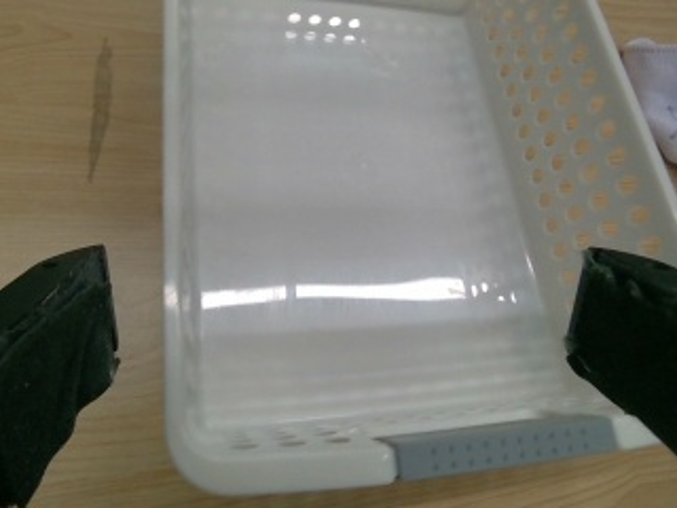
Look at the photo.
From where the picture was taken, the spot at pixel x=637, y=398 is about 8.1 centimetres away.
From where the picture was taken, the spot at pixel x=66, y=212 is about 21.4 centimetres away.
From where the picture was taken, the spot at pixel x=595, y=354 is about 8.9 centimetres away.
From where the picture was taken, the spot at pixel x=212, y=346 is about 21.0 centimetres away.
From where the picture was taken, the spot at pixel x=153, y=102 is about 24.8 centimetres away.
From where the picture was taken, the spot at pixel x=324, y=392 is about 21.7 centimetres away.
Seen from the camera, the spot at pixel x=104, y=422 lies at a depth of 19.0 centimetres.
